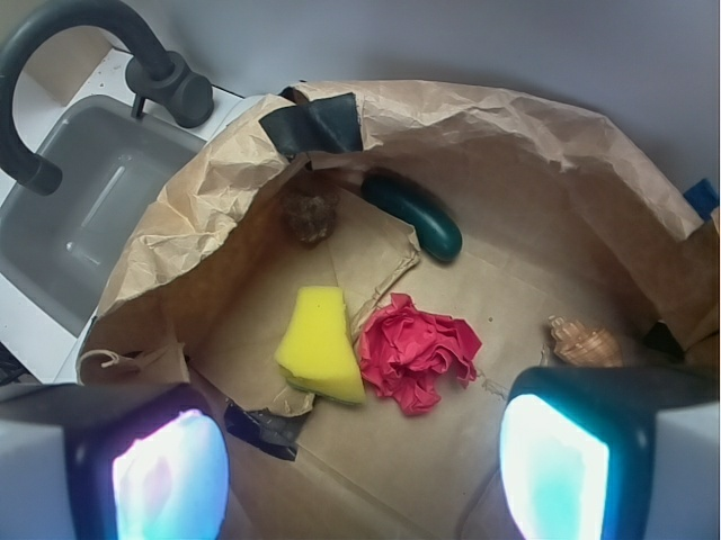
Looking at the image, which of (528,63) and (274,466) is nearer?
(528,63)

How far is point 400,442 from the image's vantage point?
212 millimetres

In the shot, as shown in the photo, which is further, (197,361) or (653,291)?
(197,361)

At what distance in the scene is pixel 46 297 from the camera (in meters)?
0.30

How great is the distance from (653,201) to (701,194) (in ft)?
0.06

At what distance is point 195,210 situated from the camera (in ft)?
0.49

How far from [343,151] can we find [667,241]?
0.470ft

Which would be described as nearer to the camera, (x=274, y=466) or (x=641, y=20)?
(x=641, y=20)

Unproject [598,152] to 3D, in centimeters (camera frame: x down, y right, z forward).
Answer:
(-5.2, 10.7, 14.8)

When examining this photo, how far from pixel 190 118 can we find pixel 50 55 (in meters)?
0.18

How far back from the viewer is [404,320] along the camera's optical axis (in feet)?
0.62

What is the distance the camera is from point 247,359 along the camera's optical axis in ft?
0.77

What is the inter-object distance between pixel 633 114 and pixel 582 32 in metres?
0.04

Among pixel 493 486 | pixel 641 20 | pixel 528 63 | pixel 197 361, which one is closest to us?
pixel 641 20

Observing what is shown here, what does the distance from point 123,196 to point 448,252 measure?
337mm

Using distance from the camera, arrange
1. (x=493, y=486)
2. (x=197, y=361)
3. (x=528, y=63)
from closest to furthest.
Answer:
(x=528, y=63), (x=493, y=486), (x=197, y=361)

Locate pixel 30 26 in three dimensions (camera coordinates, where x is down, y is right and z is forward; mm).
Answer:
(-141, -176, 183)

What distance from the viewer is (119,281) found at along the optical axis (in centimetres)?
12.8

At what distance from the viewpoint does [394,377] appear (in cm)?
18.7

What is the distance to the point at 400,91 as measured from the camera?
0.507 ft

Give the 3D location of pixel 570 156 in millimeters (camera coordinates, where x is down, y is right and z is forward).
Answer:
(-52, 100, 157)

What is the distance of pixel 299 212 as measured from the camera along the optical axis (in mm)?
229

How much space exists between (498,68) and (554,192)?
0.247 ft
